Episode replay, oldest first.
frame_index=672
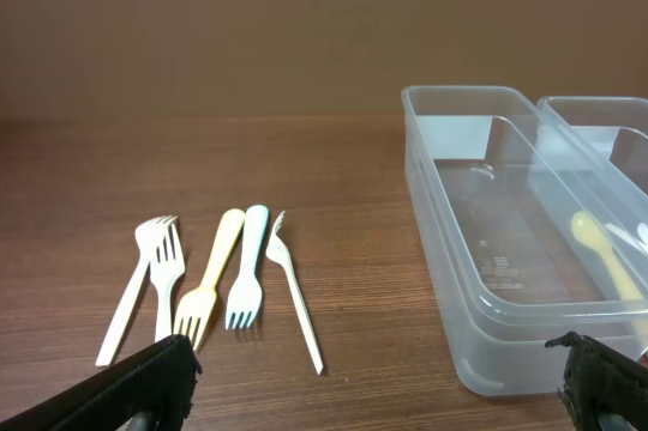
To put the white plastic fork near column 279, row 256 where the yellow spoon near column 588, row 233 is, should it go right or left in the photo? Right.
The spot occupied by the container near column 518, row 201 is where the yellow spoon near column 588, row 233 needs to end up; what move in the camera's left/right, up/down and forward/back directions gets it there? 0.026 m to the left, 0.030 m up and 0.097 m forward.
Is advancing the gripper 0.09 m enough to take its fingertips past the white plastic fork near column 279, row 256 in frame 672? Nope.
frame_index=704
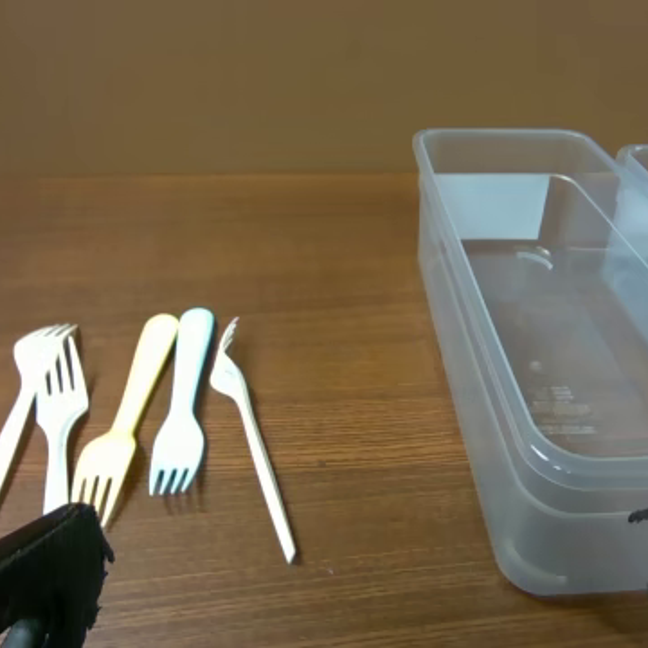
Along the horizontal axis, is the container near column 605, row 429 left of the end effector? Nope.
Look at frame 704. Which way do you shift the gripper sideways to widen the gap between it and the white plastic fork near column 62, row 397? Right.
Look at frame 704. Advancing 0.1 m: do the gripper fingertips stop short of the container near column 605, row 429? Yep.
